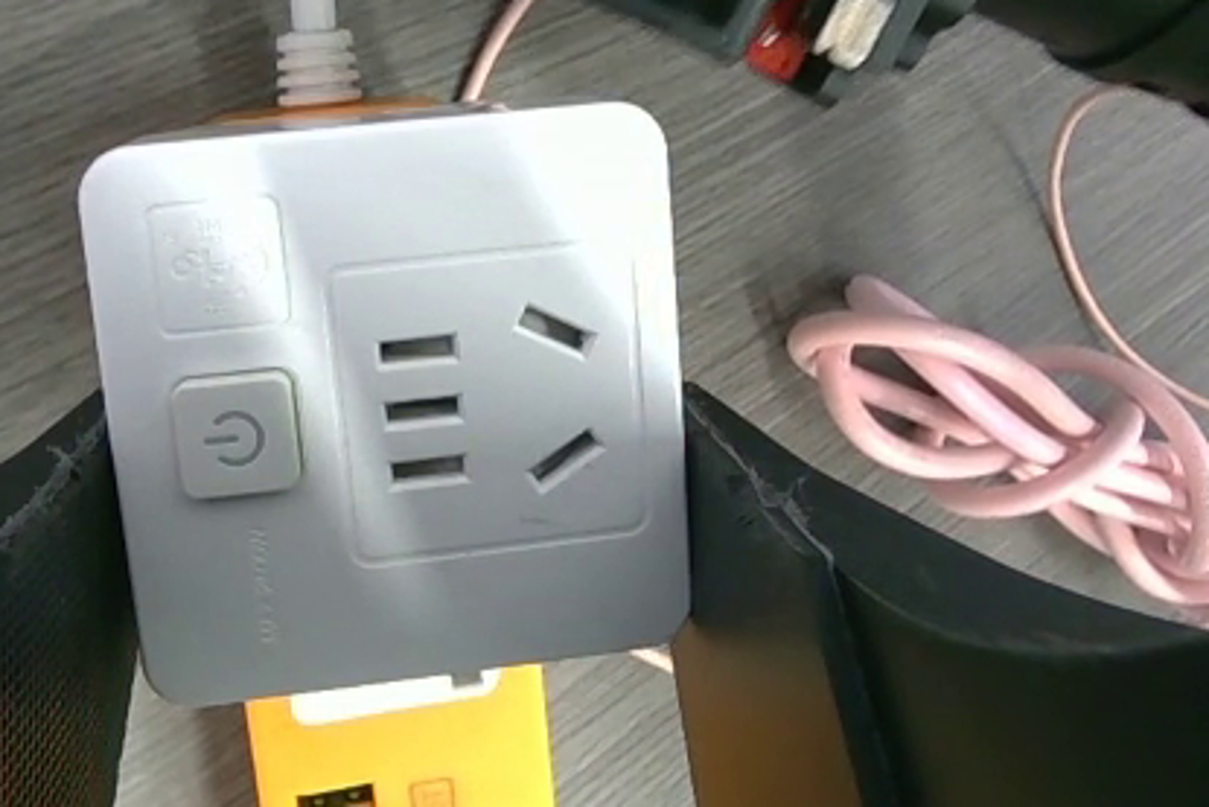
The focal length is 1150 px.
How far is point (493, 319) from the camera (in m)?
0.115
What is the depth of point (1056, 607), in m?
0.074
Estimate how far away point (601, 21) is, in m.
0.238
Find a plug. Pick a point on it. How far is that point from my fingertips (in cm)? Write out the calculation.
Where the fingertips would meet: pixel (419, 394), depth ≈ 14.9 cm
Plug: pixel (388, 333), depth ≈ 11.4 cm
Forward = object depth - fingertip depth = 11.4 - 14.9 = -3.5 cm
Right of the fingertips ≈ -0.2 cm
Down from the fingertips ≈ -1.0 cm
Straight-line distance = sqrt(forward^2 + right^2 + down^2) = sqrt((-3.5)^2 + (-0.2)^2 + (-1.0)^2) = 3.6 cm
